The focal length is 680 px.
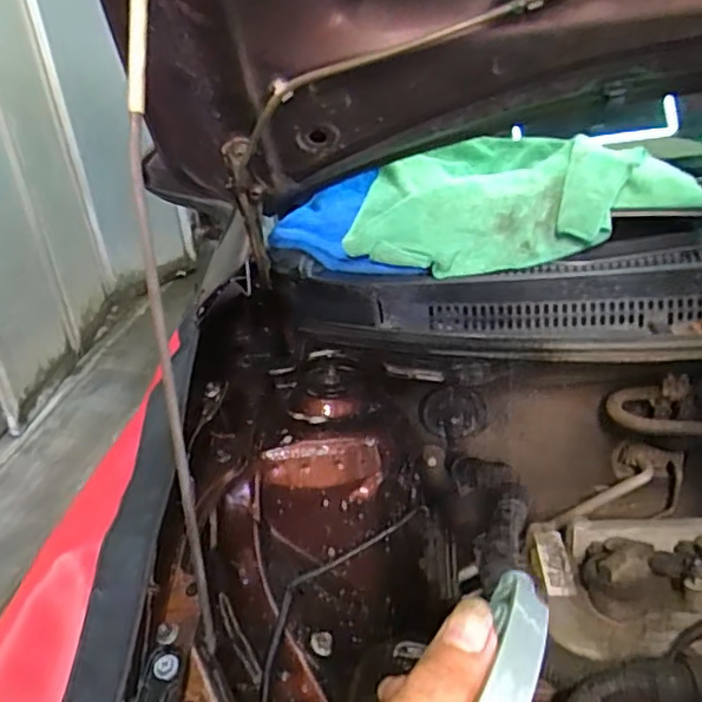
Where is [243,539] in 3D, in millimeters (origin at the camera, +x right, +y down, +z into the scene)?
(-103, 181, 658)

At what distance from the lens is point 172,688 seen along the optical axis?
1.470 feet

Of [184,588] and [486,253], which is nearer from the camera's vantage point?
[184,588]

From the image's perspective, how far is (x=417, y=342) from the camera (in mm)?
634

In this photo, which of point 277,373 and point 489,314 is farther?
point 277,373

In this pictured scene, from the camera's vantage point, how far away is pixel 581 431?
0.83m

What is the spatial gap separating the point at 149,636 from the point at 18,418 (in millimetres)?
2080

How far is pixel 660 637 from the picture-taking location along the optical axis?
551mm

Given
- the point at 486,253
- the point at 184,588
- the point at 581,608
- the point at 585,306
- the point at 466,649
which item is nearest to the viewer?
the point at 466,649

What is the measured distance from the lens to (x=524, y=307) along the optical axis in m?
0.66

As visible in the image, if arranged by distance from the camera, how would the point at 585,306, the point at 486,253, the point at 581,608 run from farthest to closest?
the point at 486,253
the point at 585,306
the point at 581,608

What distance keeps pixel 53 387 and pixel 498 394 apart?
2.11m

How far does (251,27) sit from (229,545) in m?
0.45

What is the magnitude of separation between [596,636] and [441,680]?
0.40 metres

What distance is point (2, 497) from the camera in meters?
2.06

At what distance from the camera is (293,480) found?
2.184 feet

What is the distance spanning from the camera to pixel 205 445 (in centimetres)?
63.7

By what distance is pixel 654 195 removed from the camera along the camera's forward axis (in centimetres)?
65.9

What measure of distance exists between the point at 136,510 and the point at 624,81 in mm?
545

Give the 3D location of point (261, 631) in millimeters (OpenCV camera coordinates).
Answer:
(-81, 254, 622)

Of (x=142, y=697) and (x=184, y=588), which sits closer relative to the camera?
(x=142, y=697)

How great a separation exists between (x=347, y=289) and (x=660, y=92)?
0.35 m

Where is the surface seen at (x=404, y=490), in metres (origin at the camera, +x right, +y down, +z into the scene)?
(0.056, 0.145, 0.713)
